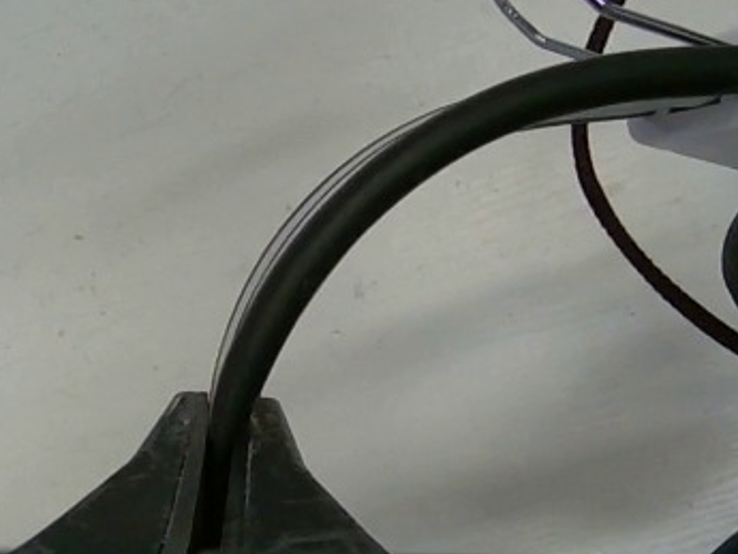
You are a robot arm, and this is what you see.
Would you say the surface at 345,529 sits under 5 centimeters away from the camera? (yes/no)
No.
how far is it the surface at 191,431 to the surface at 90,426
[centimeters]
26.0 centimeters.
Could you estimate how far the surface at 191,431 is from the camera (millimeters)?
118 millimeters.
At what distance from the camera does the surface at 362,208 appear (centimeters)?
12.2 centimeters.
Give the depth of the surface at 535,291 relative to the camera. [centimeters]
33.8 centimeters.
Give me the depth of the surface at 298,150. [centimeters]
35.2 centimeters.
